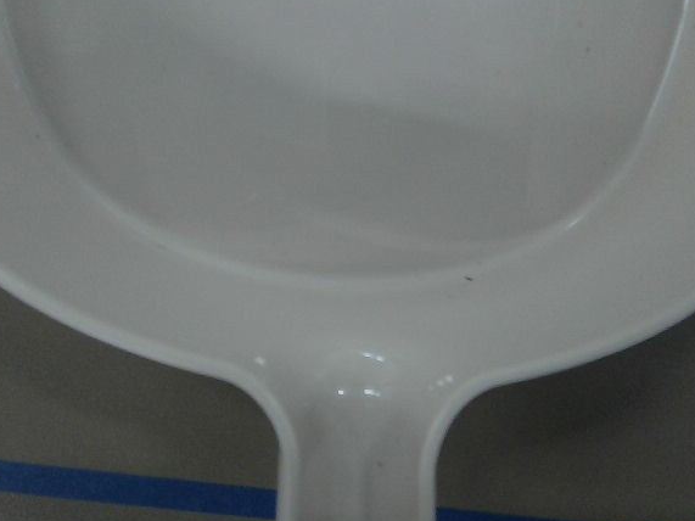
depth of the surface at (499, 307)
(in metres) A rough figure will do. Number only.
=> 0.14
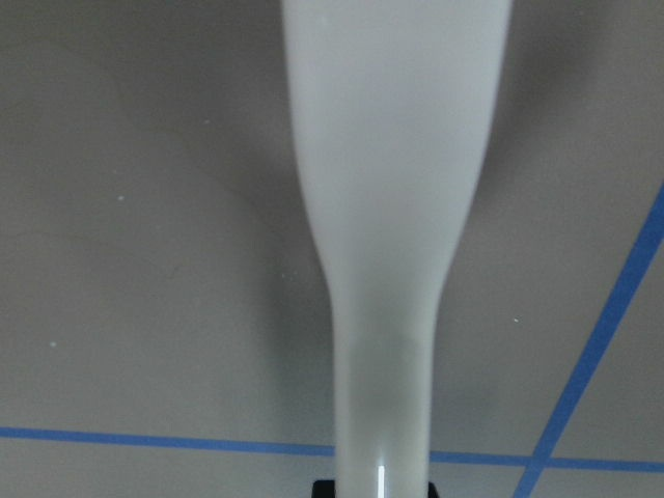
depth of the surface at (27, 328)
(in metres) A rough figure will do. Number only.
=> 0.23
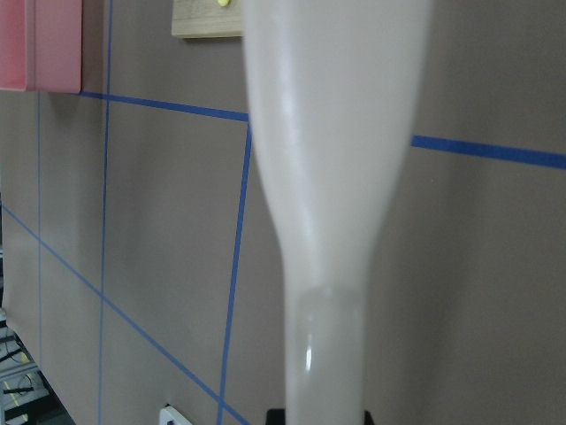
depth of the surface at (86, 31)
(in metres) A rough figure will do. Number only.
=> 0.80
